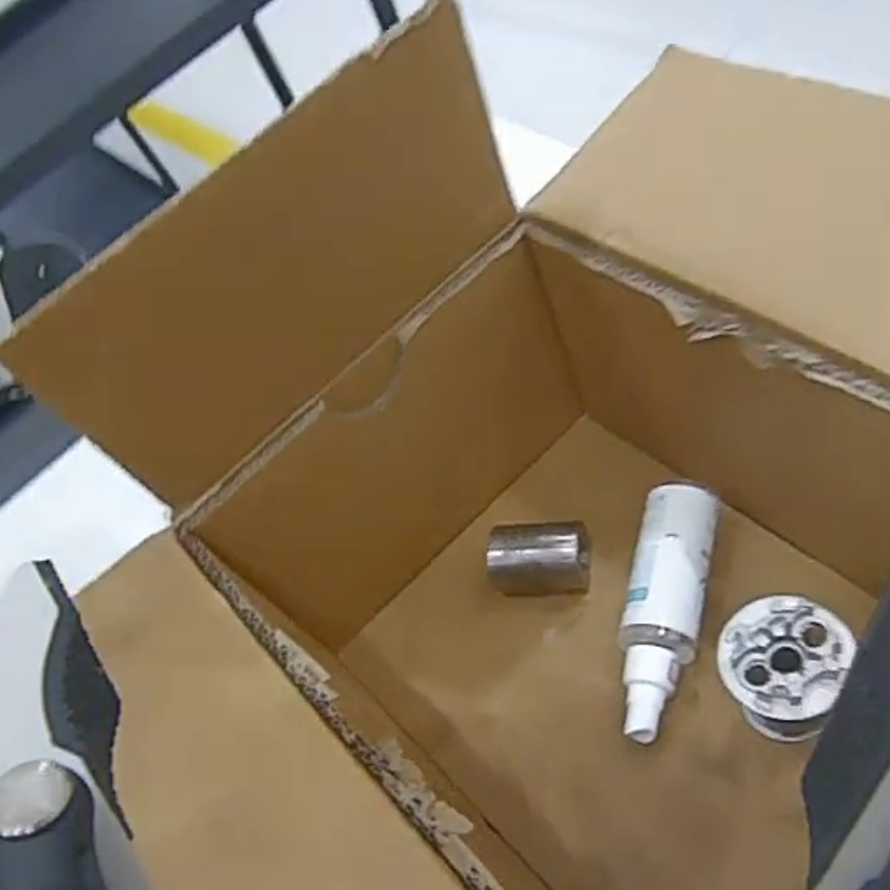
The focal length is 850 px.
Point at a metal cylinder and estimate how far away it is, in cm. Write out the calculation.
Location: (531, 558)
Endpoints: (486, 558), (589, 558)
Span in the image = 589 - 486 = 103 px
True span ≈ 5.6 cm
Distance from the camera = focal length · true span / span in the image = 850 · 5.6 / 103 = 46.2 cm
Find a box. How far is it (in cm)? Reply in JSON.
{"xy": [812, 302], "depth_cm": 33.8}
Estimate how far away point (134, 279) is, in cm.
32.9
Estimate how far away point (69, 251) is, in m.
0.32
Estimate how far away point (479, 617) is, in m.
0.49
